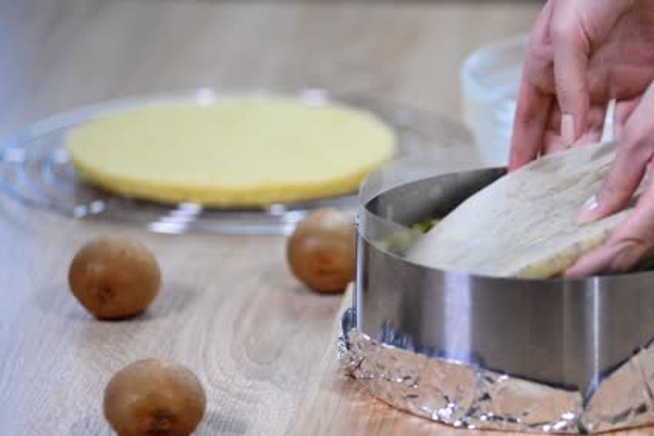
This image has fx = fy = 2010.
1. How far away from the viewer does the aluminum foil wrap sit? Give it in cm.
98.5
2. In this picture, how far from the camera is the kiwi fruit at 154,404? Give it in cm.
99.0
